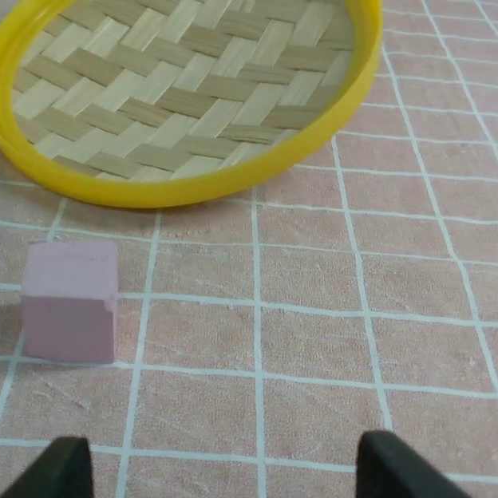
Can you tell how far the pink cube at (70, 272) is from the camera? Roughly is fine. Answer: The estimated depth of the pink cube at (70, 272) from the camera is 27 cm.
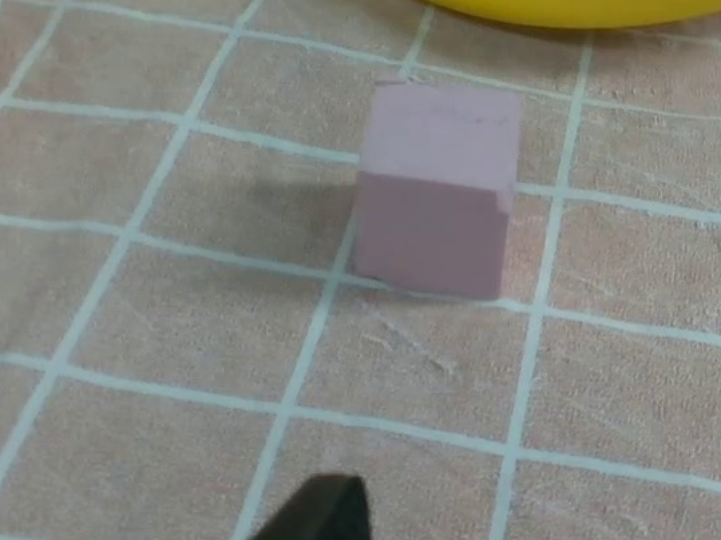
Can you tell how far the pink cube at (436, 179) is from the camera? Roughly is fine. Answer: The estimated depth of the pink cube at (436, 179) from the camera is 26 cm.
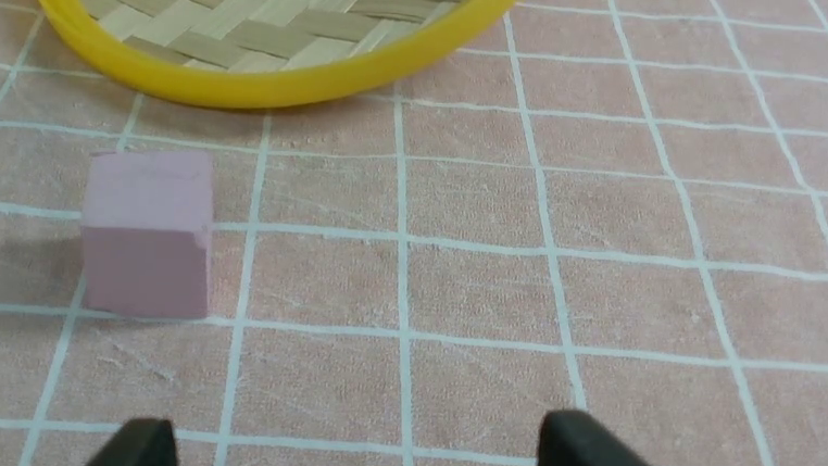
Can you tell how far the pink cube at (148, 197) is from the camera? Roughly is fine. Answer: The estimated depth of the pink cube at (148, 197) from the camera is 27 cm.
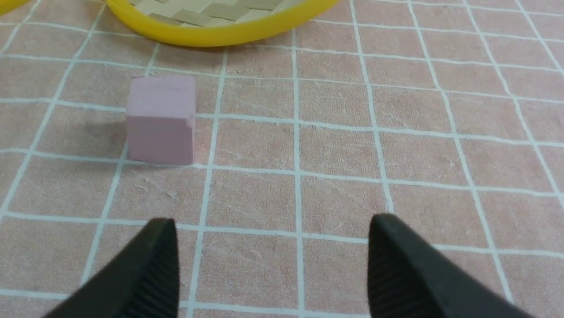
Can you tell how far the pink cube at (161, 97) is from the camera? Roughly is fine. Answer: The estimated depth of the pink cube at (161, 97) from the camera is 27 cm.
